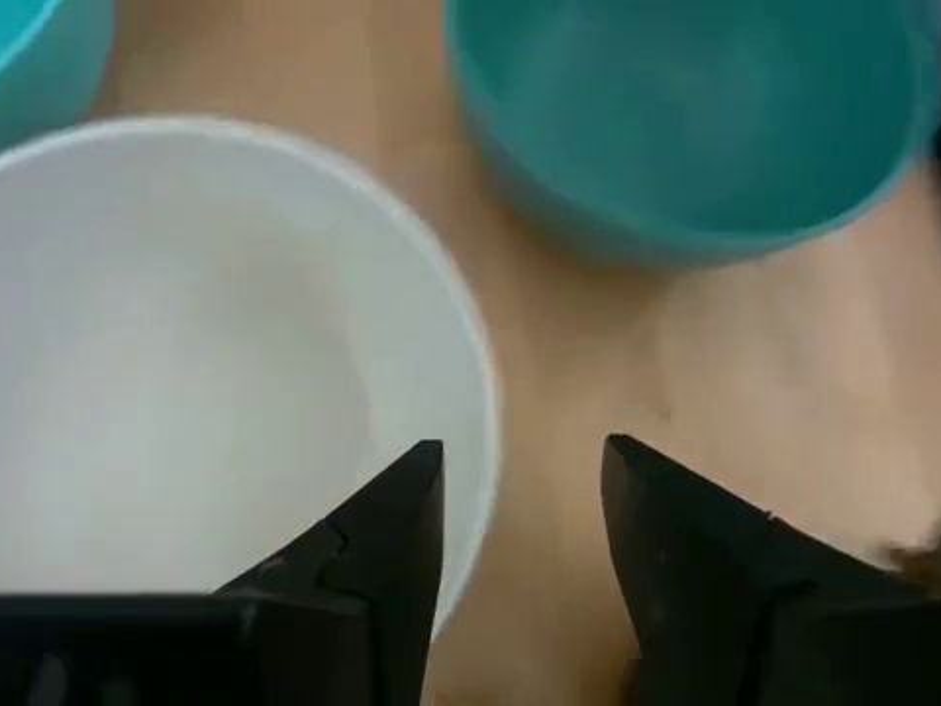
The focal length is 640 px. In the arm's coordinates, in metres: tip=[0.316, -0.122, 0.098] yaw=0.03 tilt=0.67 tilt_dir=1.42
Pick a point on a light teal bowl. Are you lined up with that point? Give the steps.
Light teal bowl: pixel (22, 71)
Where the gripper would land if lowered straight down: (472, 497)
Gap right in the picture ~ -0.122 m
Gap up in the picture ~ 0.111 m
Picture right, in the arm's axes = (cos(yaw), sin(yaw)) = (cos(0.03), sin(0.03)) = (1.000, 0.030)
Picture up, in the arm's axes = (-sin(yaw), cos(yaw)) = (-0.030, 1.000)
Move = gap right * picture right + gap up * picture up = -0.122 * (1.000, 0.030) + 0.111 * (-0.030, 1.000) = (-0.125, 0.107) m
Target = tip + move = (0.316, -0.122) + (-0.125, 0.107) = (0.191, -0.015) m
Length of the move = sqrt((-0.125)**2 + 0.107**2) = 0.165 m
Lined up (within 0.02 m)? 0.165 >= 0.02, so no
